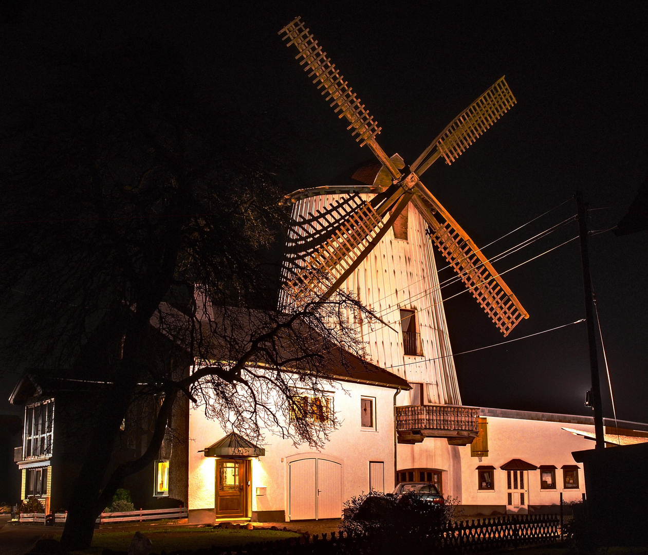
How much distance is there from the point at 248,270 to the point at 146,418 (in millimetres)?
13695

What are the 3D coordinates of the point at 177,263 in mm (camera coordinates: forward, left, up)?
(17922, 3700, 357)

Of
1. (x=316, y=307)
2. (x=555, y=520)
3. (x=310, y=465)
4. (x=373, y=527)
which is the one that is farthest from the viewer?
(x=310, y=465)

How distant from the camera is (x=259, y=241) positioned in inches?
668

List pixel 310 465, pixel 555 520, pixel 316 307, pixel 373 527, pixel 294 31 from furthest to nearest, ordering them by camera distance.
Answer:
pixel 294 31 > pixel 310 465 > pixel 555 520 > pixel 316 307 > pixel 373 527

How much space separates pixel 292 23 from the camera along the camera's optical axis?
32750 millimetres

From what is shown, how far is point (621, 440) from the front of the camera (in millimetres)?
32188

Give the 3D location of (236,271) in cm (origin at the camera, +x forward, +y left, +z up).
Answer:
(1527, 188, 14)

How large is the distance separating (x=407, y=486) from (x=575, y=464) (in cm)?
1403

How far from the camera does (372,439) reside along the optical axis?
28.2 meters

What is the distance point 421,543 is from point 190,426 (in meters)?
12.4

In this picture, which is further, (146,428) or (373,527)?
(146,428)

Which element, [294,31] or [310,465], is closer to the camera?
[310,465]

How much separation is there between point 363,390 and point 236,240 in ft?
47.4

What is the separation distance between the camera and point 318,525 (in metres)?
23.7

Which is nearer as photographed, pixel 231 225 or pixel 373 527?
pixel 373 527

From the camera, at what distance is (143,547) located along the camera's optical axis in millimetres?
12938

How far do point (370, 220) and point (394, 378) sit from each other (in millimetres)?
6927

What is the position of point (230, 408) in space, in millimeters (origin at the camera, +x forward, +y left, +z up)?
(15461, 2039, -2851)

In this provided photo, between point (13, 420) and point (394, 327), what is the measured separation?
28.3 meters

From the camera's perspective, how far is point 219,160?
1530 centimetres

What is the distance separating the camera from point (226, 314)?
15742mm

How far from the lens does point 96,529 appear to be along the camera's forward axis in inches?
837
